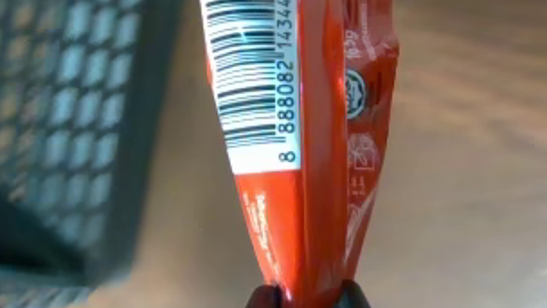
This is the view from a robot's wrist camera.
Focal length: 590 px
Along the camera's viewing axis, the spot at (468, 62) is 30.7 cm out.
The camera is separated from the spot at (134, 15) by 51.6 cm.
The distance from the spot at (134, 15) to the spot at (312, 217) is 46.7 cm.
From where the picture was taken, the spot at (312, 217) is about 8.8 cm away.
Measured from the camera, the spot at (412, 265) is 32.9 cm away.
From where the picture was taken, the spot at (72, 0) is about 47.4 cm away.
